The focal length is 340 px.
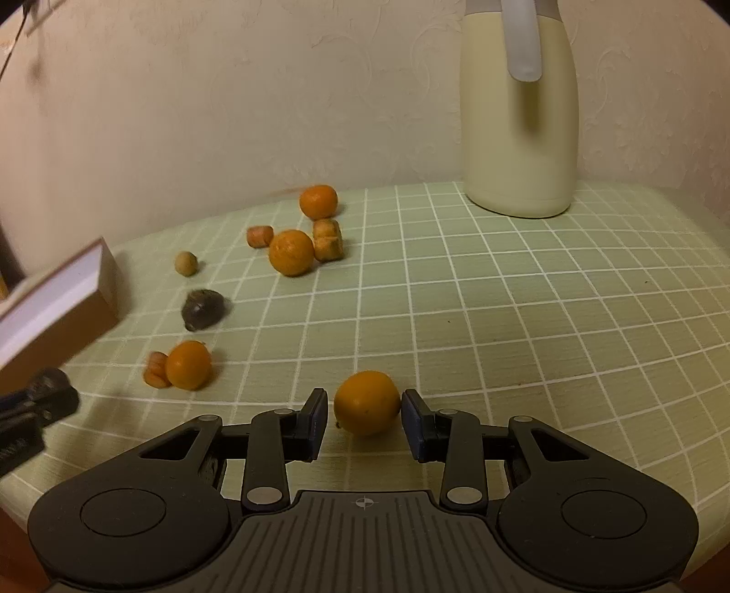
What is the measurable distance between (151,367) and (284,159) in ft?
1.029

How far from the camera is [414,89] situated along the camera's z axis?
0.338m

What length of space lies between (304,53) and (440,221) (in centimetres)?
25.8

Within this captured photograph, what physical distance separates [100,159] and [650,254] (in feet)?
2.400

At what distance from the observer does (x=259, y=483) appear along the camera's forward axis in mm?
61

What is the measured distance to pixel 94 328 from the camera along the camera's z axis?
0.262m

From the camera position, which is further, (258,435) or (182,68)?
(182,68)

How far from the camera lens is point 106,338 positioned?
26.8 centimetres

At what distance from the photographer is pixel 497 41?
0.660ft

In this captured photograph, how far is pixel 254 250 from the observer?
1.091ft

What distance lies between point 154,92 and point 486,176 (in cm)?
43.5

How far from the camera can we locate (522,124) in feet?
0.788

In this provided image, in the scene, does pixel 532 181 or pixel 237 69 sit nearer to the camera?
pixel 532 181

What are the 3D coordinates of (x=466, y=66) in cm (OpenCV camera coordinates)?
(9.7, -23.2, 25.0)

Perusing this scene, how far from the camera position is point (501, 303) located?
22.6 cm

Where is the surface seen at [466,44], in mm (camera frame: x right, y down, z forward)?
(96, -249, 232)

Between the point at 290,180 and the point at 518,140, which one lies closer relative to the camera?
the point at 518,140

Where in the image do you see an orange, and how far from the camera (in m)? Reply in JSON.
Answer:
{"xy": [367, 402], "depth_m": 0.140}
